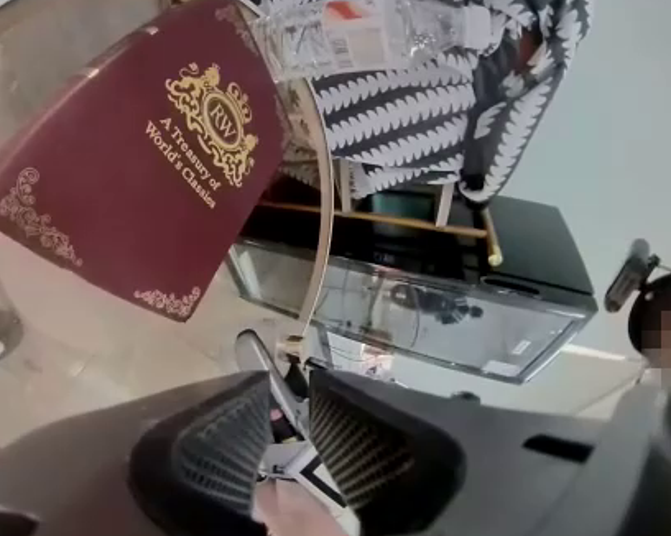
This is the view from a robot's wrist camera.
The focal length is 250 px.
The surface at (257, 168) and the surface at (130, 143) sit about 11.9 centimetres from each other.
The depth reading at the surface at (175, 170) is 13.1 centimetres.
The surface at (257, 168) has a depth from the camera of 20.6 centimetres.
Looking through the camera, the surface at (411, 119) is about 38.0 centimetres away.
